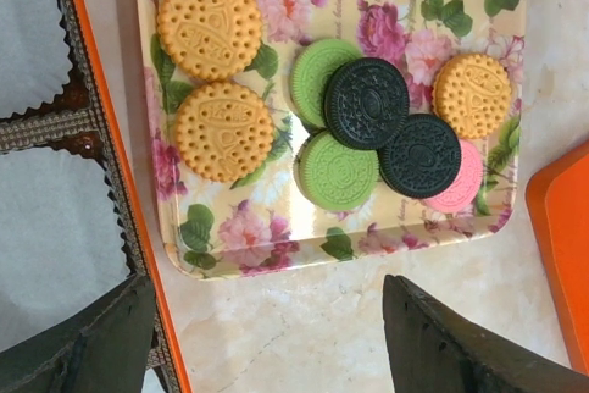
In the image, going from the small round embossed cookies at <327, 99> to the flower-printed rectangular tray at <278, 226>, is the direction up or down? Format: JSON
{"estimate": "down"}

Going sideways, which direction moves the gripper away from the small round embossed cookies at <327, 99>: right or left? Format: JSON
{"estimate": "left"}

